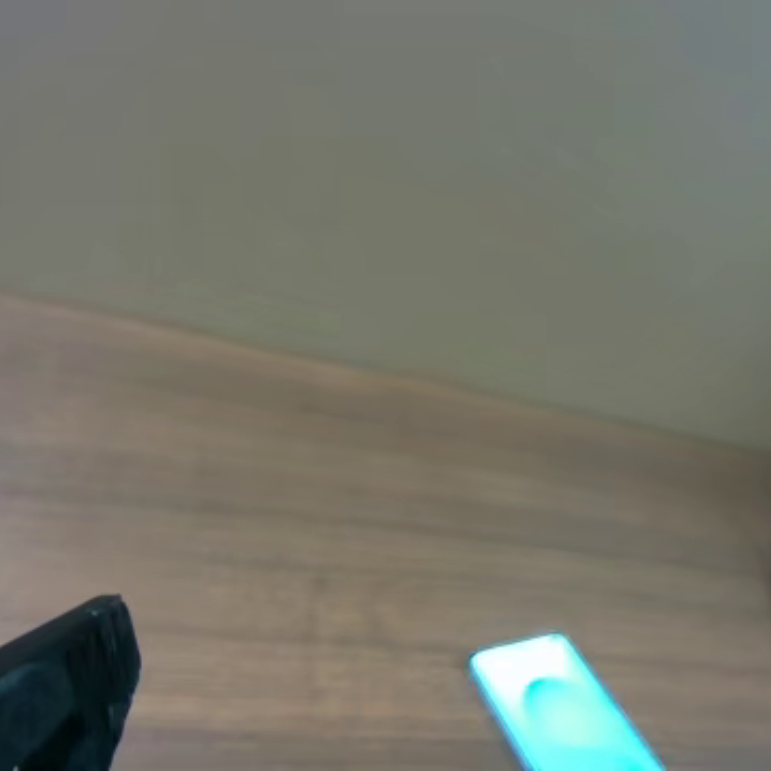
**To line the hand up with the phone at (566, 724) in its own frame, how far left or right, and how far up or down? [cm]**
right by 4.6, then down by 24.4

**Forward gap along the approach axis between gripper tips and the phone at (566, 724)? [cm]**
17.5

